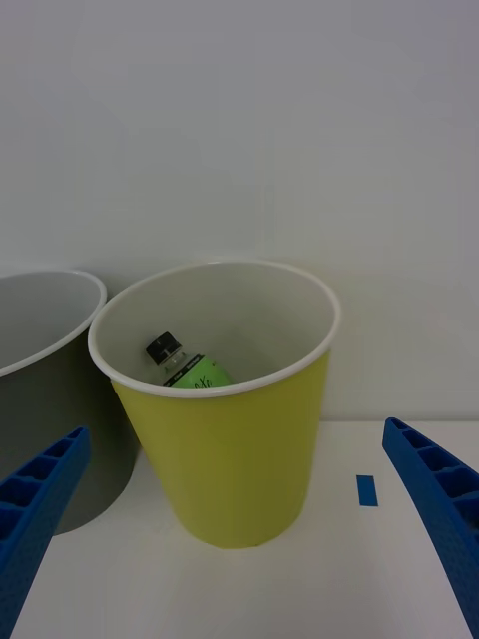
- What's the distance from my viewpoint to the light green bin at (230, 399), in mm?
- 251 mm
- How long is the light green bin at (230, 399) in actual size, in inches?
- 10.2 in
